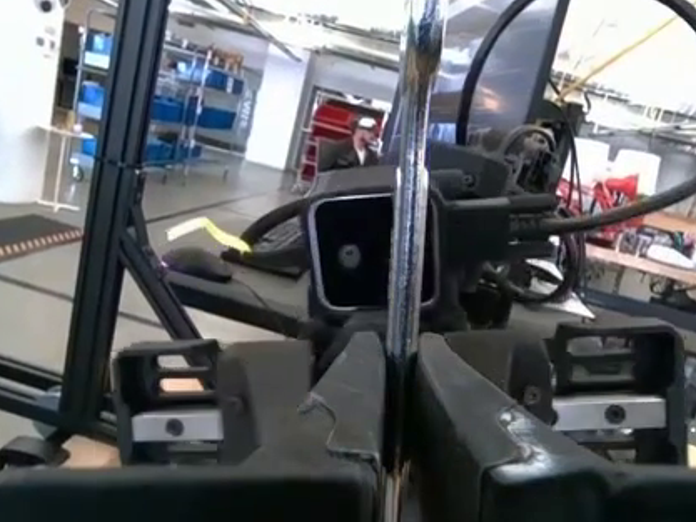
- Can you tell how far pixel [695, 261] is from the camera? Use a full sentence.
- The z-distance from the camera to pixel [695, 261] is 240.9 cm.
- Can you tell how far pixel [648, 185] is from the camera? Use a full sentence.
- The z-distance from the camera to pixel [648, 185] is 258.1 cm.
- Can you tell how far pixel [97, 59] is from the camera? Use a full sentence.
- The z-distance from the camera to pixel [97, 59] is 452.7 cm.
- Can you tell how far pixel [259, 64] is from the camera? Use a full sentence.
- The z-distance from the camera to pixel [259, 64] is 484.5 cm.
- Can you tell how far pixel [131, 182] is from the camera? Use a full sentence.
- The z-distance from the camera to pixel [131, 182] is 52.7 cm.
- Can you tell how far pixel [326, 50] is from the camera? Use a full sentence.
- The z-distance from the camera to pixel [326, 50] is 477.1 cm.
